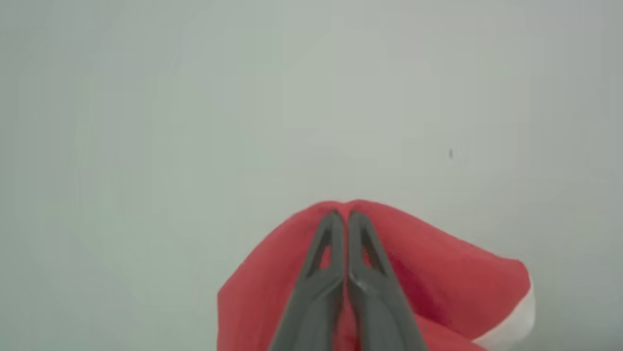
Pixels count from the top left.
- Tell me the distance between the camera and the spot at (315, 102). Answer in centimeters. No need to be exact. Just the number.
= 40
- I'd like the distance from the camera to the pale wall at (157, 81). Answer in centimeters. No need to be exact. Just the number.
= 40
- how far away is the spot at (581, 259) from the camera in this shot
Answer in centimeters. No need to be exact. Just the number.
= 45
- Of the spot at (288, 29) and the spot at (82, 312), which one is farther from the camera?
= spot at (82, 312)
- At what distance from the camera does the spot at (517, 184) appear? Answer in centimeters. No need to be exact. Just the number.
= 42
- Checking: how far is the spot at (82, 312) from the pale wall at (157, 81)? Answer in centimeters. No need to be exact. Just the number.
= 33
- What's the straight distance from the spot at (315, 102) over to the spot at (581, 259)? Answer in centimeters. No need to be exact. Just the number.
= 42
